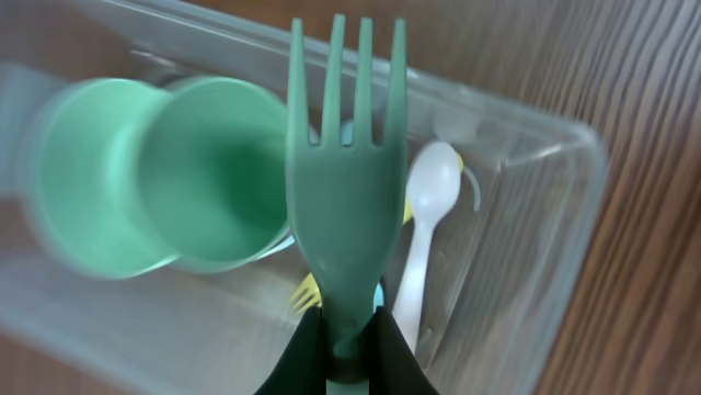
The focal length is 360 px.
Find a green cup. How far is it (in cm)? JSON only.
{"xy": [157, 177], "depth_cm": 15.3}
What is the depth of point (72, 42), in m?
0.286
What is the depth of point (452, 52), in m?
0.240
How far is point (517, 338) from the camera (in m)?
0.242
